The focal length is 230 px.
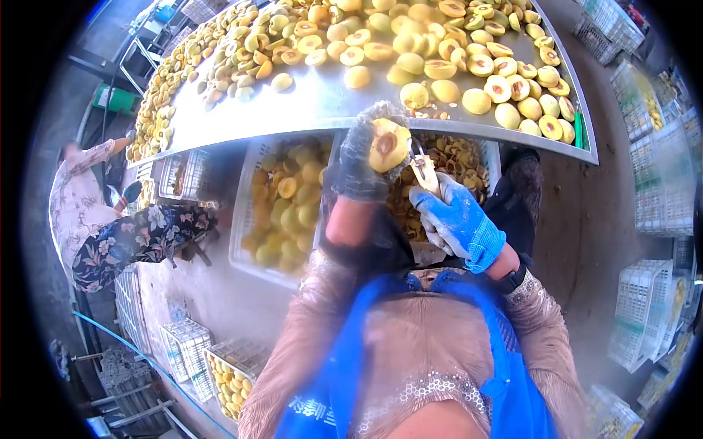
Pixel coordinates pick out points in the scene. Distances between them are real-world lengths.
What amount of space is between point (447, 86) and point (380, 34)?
0.37 metres

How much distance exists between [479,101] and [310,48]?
481 mm

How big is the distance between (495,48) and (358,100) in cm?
38.4

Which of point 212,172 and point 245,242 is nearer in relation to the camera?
point 245,242

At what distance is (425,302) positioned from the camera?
0.30m

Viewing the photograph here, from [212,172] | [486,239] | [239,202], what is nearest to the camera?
[486,239]

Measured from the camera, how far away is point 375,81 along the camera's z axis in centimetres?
46.3

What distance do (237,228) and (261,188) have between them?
0.542 feet

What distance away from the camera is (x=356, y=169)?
0.816 feet

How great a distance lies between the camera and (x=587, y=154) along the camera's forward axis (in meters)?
0.30

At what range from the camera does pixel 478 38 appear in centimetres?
39.9

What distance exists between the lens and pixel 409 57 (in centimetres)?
40.2

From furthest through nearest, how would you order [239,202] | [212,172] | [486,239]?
[212,172], [239,202], [486,239]

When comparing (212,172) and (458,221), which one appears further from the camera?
(212,172)

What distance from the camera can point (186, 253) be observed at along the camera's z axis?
1162 mm

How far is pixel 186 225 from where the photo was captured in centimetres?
73.5

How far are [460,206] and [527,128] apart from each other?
331mm

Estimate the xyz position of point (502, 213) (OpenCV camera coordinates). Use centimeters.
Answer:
(28.9, -2.2, 43.6)

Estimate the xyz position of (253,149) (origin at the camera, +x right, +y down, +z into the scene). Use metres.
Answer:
(-0.406, -0.257, 0.671)

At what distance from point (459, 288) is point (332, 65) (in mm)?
592

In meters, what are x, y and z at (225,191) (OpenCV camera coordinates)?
(-0.789, -0.178, 1.027)

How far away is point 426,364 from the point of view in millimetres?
201
